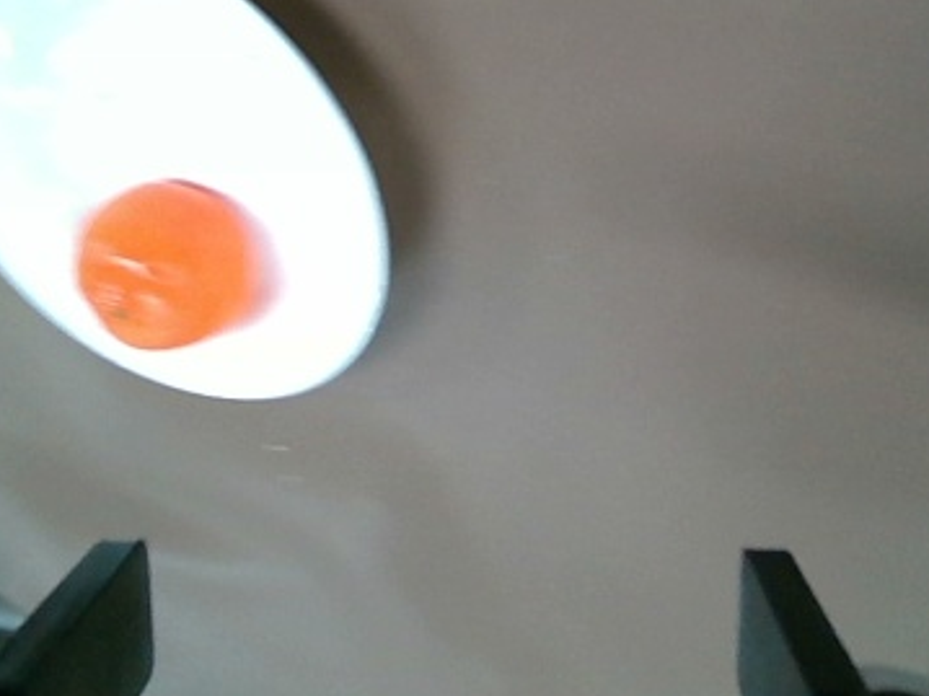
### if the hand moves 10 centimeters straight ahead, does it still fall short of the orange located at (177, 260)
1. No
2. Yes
2

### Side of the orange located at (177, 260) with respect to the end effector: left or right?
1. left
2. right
1

